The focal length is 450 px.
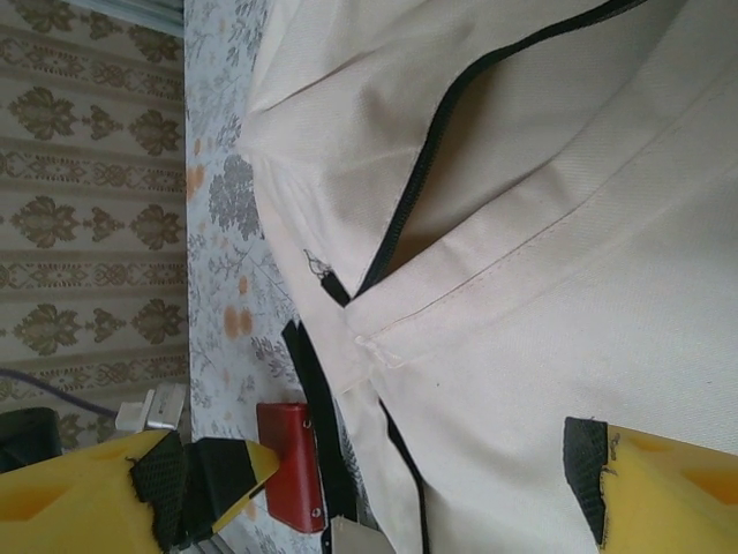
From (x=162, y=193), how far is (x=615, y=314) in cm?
67.6

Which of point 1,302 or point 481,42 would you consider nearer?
point 481,42

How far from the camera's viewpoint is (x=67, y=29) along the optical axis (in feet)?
1.96

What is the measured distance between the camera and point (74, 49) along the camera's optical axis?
603 millimetres

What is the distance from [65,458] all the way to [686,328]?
0.546 feet

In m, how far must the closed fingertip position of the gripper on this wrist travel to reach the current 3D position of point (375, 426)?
0.20

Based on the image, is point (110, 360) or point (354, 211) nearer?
point (354, 211)

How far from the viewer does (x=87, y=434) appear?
61.5 cm

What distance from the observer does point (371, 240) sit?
0.578 feet

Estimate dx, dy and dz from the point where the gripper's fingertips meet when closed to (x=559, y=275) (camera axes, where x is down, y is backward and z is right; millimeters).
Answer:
(-36, -59, 62)

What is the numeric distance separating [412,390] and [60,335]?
1.864 ft

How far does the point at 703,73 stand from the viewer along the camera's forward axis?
113 millimetres

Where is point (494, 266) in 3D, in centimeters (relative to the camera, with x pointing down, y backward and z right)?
(-0.4, -16.4, 4.4)

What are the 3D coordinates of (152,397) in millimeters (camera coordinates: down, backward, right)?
(105, -389, -191)

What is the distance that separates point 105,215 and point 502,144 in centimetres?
62.5

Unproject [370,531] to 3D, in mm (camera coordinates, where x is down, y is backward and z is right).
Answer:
(174, -305, -1)

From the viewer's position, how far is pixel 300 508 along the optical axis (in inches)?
14.34

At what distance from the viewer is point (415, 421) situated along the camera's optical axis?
23.4 centimetres

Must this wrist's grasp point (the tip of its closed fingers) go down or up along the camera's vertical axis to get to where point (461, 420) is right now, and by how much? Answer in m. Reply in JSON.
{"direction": "down", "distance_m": 0.032}

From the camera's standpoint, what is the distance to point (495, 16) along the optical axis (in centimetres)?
12.4

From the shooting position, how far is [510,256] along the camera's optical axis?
0.16 meters

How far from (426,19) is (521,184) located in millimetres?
63

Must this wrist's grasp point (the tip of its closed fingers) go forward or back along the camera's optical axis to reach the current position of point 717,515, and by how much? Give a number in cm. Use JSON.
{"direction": "back", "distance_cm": 3.5}

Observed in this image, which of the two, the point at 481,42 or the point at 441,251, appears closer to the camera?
the point at 481,42

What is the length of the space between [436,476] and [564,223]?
0.15 m

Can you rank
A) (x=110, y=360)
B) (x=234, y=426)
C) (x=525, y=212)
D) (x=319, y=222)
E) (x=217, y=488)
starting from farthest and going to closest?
(x=110, y=360)
(x=234, y=426)
(x=217, y=488)
(x=319, y=222)
(x=525, y=212)

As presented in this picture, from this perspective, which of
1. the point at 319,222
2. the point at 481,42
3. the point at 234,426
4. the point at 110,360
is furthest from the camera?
the point at 110,360
